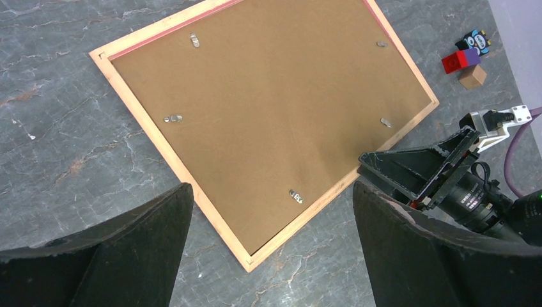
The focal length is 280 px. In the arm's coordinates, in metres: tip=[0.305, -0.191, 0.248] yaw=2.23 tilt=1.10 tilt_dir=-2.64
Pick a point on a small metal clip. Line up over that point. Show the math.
Small metal clip: pixel (192, 35)
Going straight down, the gripper lands at: (221, 200)
Error right in the picture ≈ -0.049 m
Error up in the picture ≈ 0.223 m
Picture right, in the arm's axes = (cos(yaw), sin(yaw)) = (cos(2.23), sin(2.23)) = (-0.612, 0.790)
Picture up, in the arm's axes = (-sin(yaw), cos(yaw)) = (-0.790, -0.612)
Move = error right * picture right + error up * picture up = -0.049 * (-0.612, 0.790) + 0.223 * (-0.790, -0.612) = (-0.146, -0.175) m
Goal = tip + move = (0.305, -0.191) + (-0.146, -0.175) = (0.159, -0.366) m
Distance to move = sqrt((-0.146)^2 + (-0.175)^2) = 0.228 m
Already lined up (within 0.02 m)? 0.228 >= 0.02, so no
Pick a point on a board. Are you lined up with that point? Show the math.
Board: pixel (298, 71)
Going straight down, the gripper lands at: (221, 200)
Error right in the picture ≈ 0.108 m
Error up in the picture ≈ 0.196 m
Picture right, in the arm's axes = (cos(yaw), sin(yaw)) = (cos(2.23), sin(2.23)) = (-0.612, 0.790)
Picture up, in the arm's axes = (-sin(yaw), cos(yaw)) = (-0.790, -0.612)
Move = error right * picture right + error up * picture up = 0.108 * (-0.612, 0.790) + 0.196 * (-0.790, -0.612) = (-0.221, -0.035) m
Goal = tip + move = (0.305, -0.191) + (-0.221, -0.035) = (0.084, -0.226) m
Distance to move = sqrt((-0.221)^2 + (-0.035)^2) = 0.224 m
Lined up (within 0.02 m)? 0.224 >= 0.02, so no
